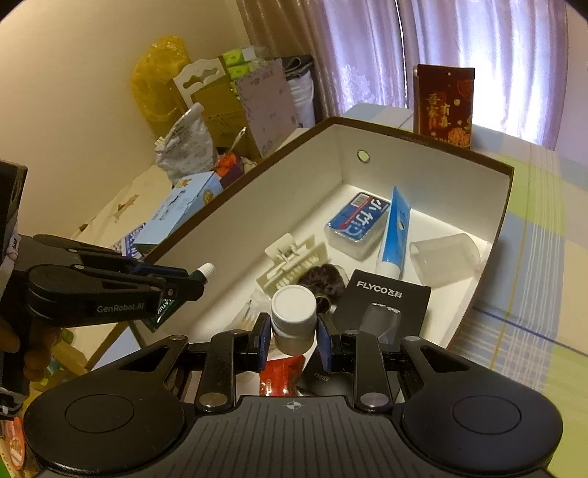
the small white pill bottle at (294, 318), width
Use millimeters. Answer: 21 millimeters
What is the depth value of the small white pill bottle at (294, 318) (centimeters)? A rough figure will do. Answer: 12 centimeters
